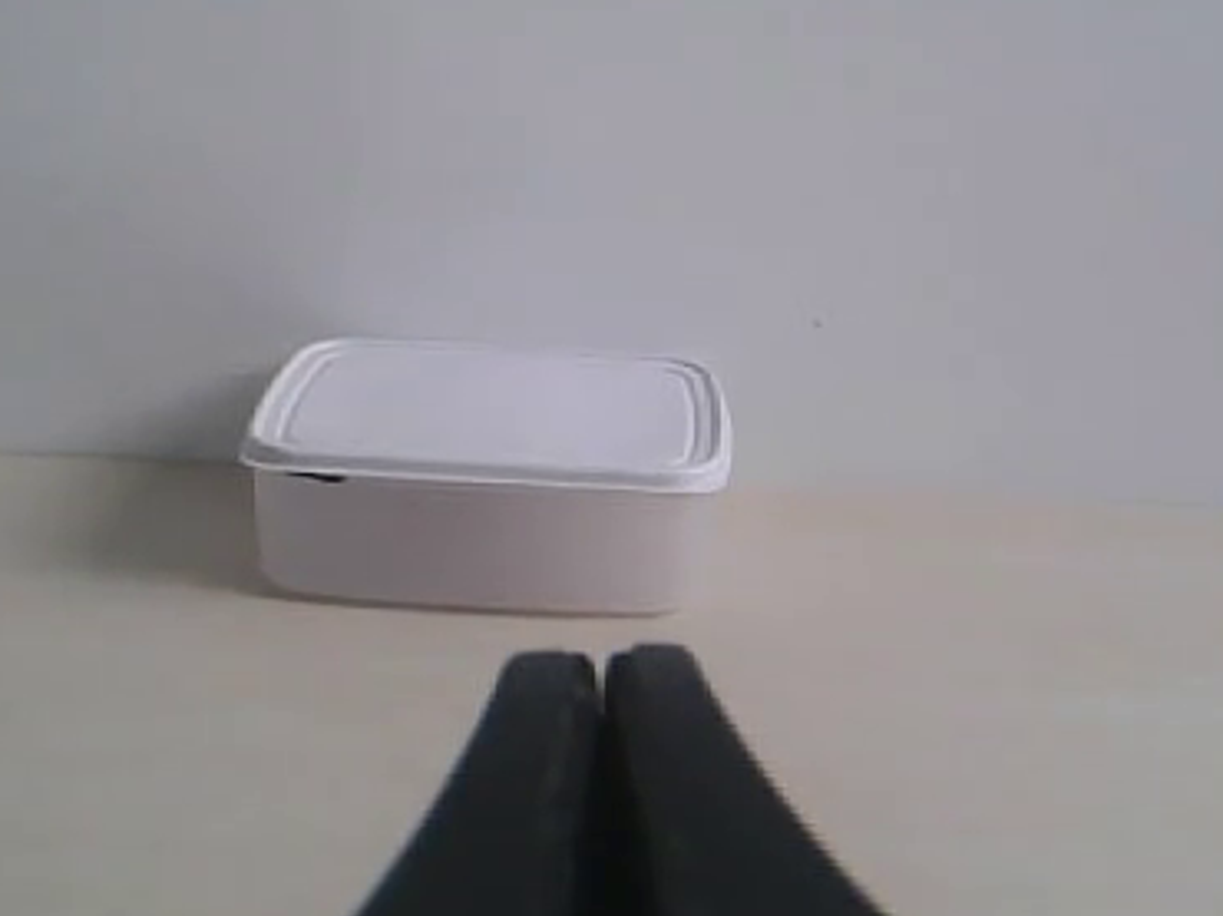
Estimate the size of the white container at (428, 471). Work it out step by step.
Actual size ≈ 17.6 cm
Opposite edges: (242, 461), (713, 493)
Apparent size = sqrt((713 - 242)^2 + (493 - 461)^2) = 472 px
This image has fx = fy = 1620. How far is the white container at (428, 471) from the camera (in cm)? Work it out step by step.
Depth = focal length * actual size / apparent size = 1620 * 17.6 / 472 = 60.4 cm
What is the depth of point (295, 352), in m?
0.74
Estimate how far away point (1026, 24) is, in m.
0.67
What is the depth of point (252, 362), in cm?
73.9
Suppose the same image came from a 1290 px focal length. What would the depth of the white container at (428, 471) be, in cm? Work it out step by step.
Depth = focal length * actual size / apparent size = 1290 * 17.6 / 472 = 48.1 cm
